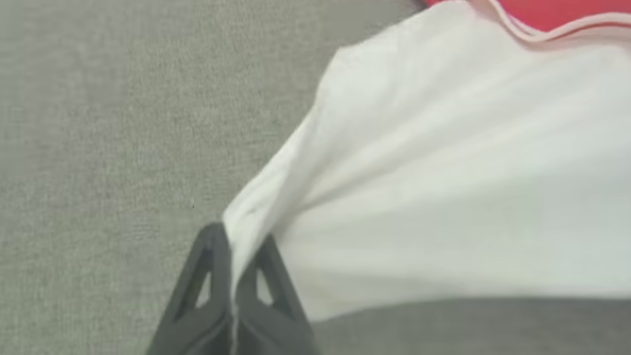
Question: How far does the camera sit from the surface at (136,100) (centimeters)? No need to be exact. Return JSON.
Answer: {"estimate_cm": 24}

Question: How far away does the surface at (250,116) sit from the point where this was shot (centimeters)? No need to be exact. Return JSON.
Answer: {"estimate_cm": 23}

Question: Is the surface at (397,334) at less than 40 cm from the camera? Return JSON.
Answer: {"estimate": true}

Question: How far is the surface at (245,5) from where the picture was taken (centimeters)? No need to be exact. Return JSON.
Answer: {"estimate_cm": 29}

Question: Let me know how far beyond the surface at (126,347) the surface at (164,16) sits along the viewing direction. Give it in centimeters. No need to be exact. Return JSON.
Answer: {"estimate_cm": 11}

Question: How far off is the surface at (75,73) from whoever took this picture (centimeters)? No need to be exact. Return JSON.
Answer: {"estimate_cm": 26}

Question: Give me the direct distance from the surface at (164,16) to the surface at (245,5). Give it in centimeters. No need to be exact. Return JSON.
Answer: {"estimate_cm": 5}

